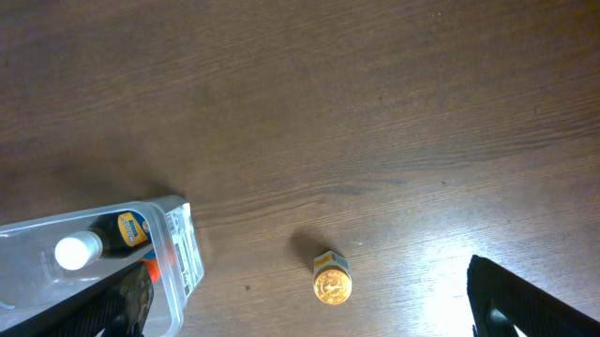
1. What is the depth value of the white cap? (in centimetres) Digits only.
25.6
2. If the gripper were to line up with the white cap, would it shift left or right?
left
